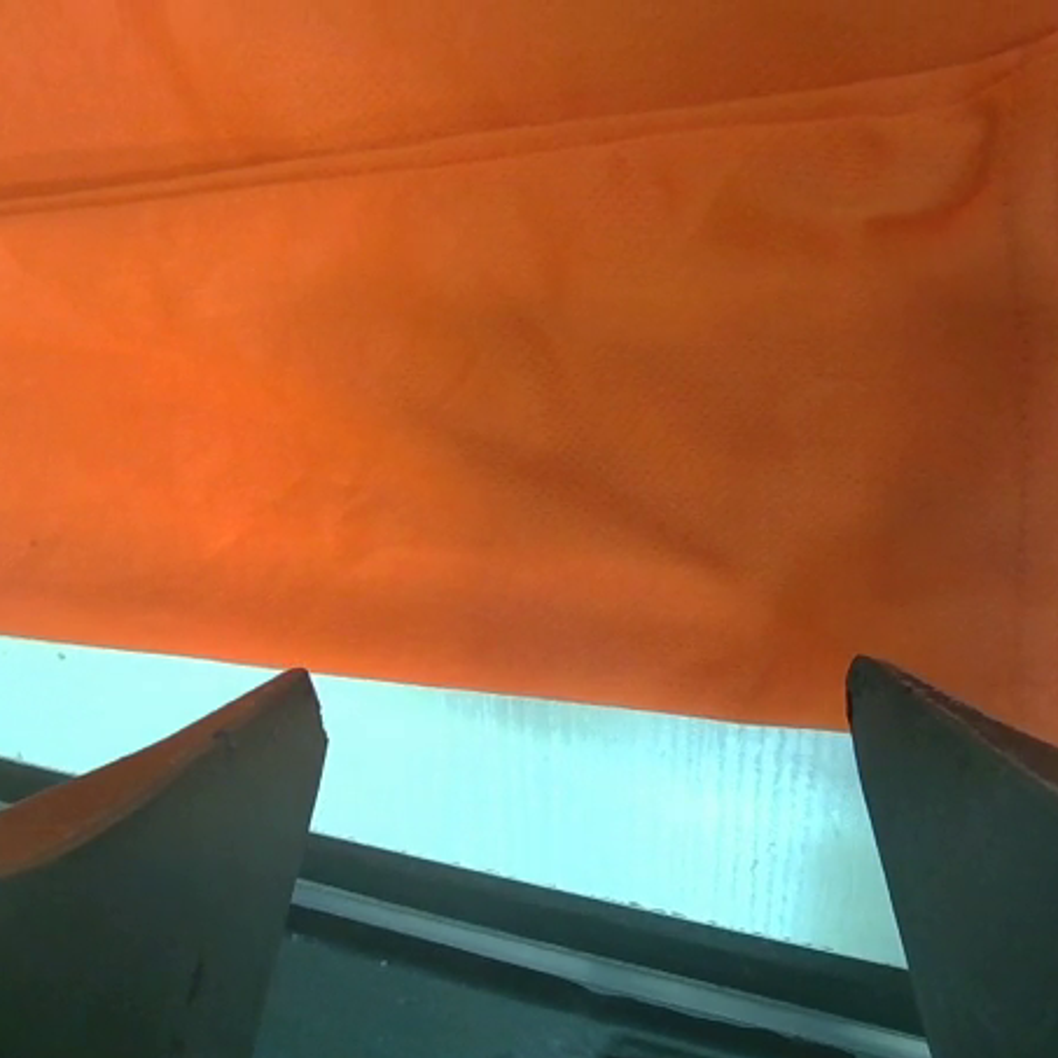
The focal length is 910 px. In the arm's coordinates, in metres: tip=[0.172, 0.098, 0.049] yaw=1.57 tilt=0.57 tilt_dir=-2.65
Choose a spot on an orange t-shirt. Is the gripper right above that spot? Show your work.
Orange t-shirt: at (676, 356)
Where the gripper would land: (633, 589)
Gap right in the image ≈ 0.008 m
Gap up in the image ≈ 0.047 m
Image right, in the arm's axes = (cos(yaw), sin(yaw)) = (cos(1.57), sin(1.57)) = (0.001, 1.000)
Image up, in the arm's axes = (-sin(yaw), cos(yaw)) = (-1.000, 0.001)
Move = gap right · image right + gap up · image up = 0.008 · (0.001, 1.000) + 0.047 · (-1.000, 0.001) = (-0.047, 0.008) m
New position = tip + move = (0.172, 0.098) + (-0.047, 0.008) = (0.125, 0.106) m
Length of the move = √((-0.047)² + 0.008²) = 0.048 m
Lined up (within 0.02 m)? 0.048 ≥ 0.02, so no
